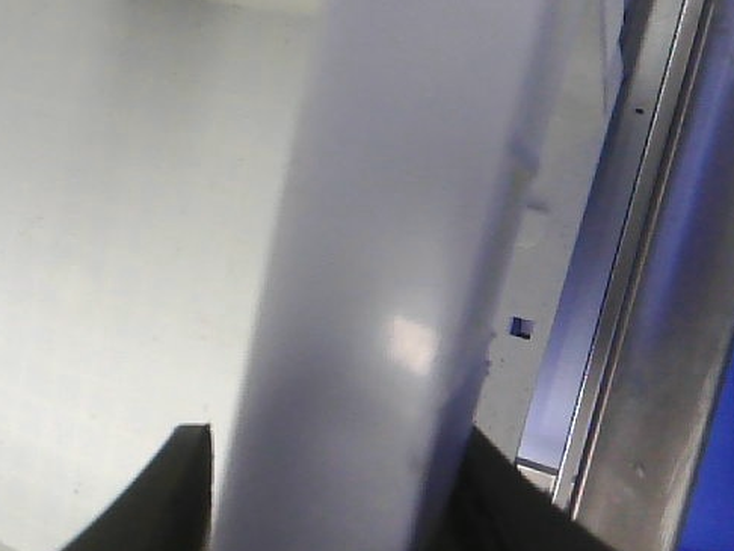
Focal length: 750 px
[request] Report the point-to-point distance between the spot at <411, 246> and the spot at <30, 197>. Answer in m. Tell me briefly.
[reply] 0.292 m or so.
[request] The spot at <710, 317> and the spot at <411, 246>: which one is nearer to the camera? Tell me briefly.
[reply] The spot at <411, 246> is closer.
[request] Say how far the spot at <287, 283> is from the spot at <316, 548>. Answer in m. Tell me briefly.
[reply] Roughly 0.031 m.
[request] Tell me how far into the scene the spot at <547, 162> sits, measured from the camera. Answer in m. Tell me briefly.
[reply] Roughly 0.274 m.
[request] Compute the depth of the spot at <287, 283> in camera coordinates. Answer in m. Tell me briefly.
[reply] Estimated at 0.082 m.
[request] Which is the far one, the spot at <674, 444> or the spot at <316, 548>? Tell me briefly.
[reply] The spot at <674, 444>, by depth.
